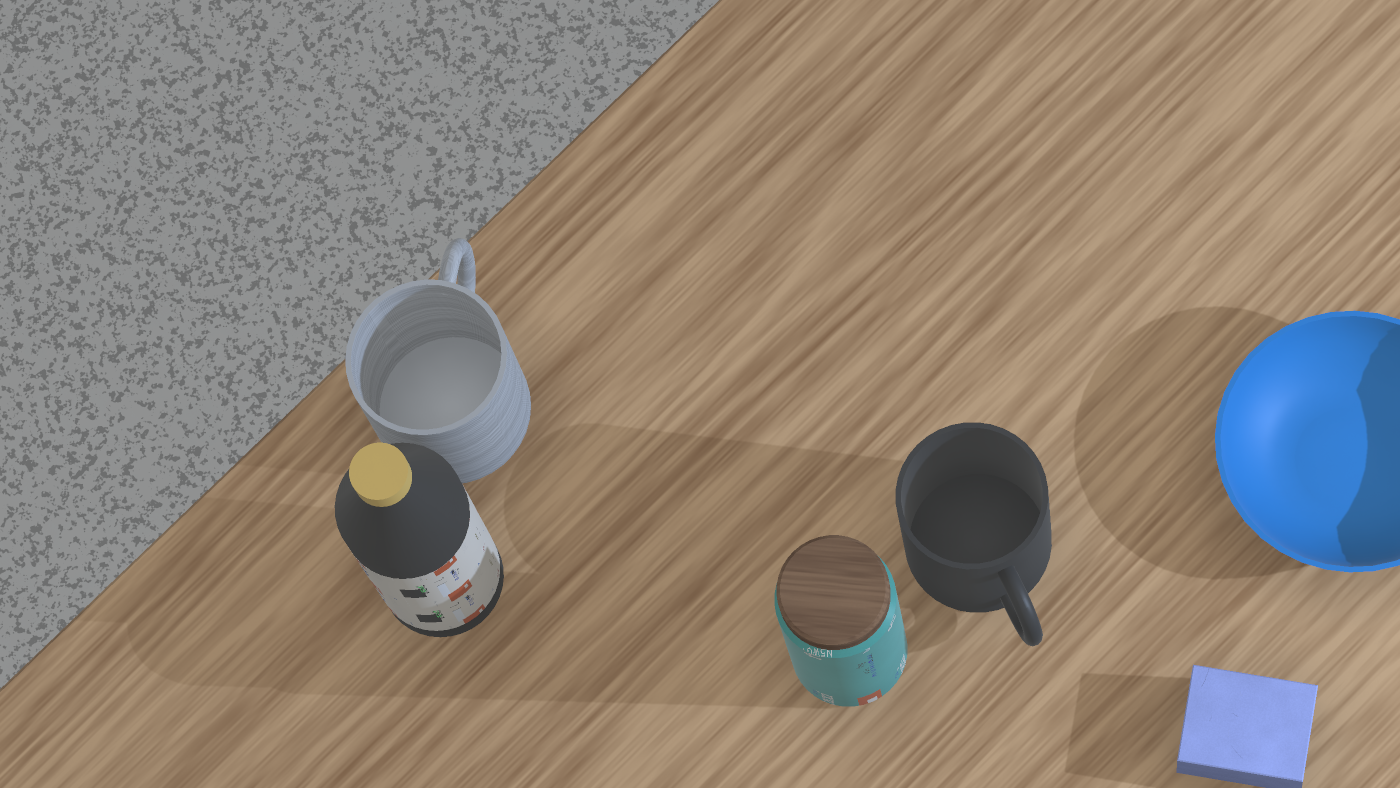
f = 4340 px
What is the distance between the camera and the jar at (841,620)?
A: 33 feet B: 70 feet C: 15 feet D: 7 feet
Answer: D
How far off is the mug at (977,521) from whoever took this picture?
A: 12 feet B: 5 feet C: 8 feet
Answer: C
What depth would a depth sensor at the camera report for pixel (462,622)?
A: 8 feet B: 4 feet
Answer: A
